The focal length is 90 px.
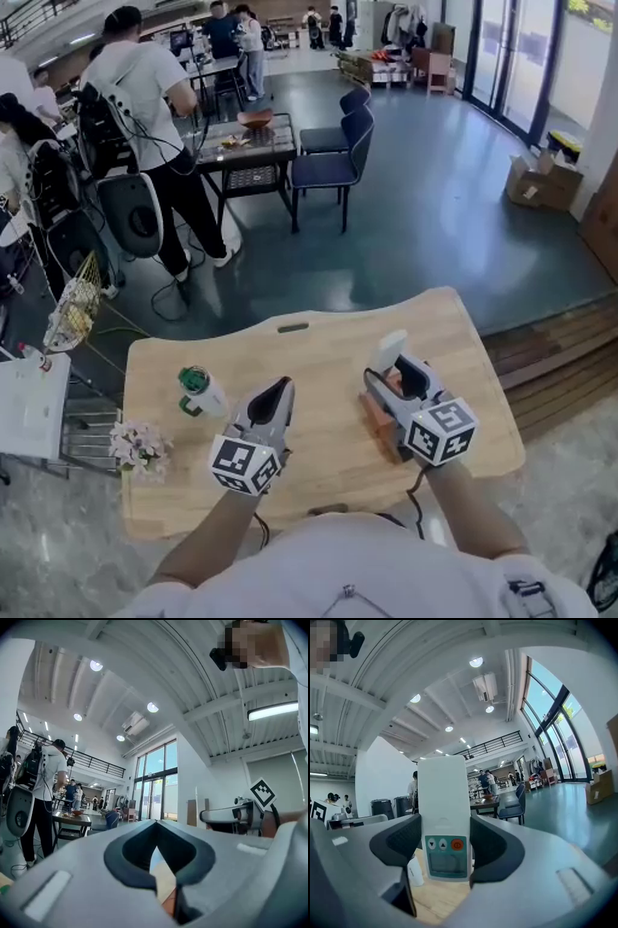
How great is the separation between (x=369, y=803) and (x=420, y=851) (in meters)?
2.063

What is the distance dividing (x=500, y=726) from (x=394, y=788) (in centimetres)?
705.7

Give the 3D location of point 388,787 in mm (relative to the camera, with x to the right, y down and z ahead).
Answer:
(-2449, 469, 2356)

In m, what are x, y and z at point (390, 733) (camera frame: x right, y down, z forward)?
(-5.475, -3.104, 5.230)

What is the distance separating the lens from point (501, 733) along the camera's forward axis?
5830 millimetres

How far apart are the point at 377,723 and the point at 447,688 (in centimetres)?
444.1

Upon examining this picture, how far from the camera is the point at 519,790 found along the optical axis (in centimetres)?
146.8

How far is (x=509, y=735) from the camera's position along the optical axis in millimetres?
5637

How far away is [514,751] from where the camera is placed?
551.2 cm

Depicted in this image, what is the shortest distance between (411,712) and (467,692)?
3729 millimetres

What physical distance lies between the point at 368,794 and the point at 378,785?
0.496 meters

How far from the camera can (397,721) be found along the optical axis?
4506 mm

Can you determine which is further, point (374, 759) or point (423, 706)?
point (423, 706)

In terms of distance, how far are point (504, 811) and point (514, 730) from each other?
600.8cm

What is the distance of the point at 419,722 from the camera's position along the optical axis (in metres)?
5.610

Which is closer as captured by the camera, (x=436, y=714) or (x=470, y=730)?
(x=436, y=714)

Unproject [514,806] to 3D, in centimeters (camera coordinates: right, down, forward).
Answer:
(97.1, 60.1, 161.4)

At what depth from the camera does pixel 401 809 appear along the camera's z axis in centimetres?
239.0

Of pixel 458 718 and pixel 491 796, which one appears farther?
pixel 458 718

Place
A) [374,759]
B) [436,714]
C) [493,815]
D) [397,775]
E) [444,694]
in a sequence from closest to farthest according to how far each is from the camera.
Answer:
[493,815], [374,759], [397,775], [444,694], [436,714]

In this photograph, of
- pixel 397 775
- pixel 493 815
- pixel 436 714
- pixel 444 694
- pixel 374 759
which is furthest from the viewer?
pixel 436 714

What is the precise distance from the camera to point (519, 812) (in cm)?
127.2

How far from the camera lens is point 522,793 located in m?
1.229
